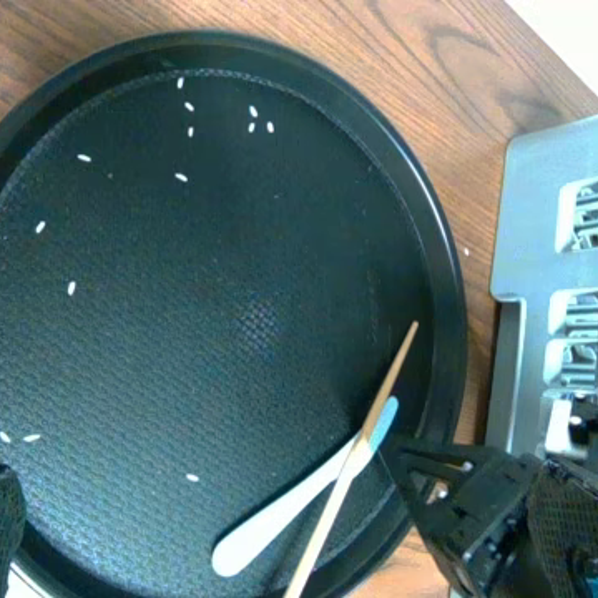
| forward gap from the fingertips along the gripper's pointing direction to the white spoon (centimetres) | 16.0 |
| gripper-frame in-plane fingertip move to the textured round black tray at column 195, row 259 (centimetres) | left 4.9, down 4.8 |
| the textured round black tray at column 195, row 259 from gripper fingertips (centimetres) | 23.9 |
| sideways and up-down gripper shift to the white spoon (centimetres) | left 1.5, down 19.8 |
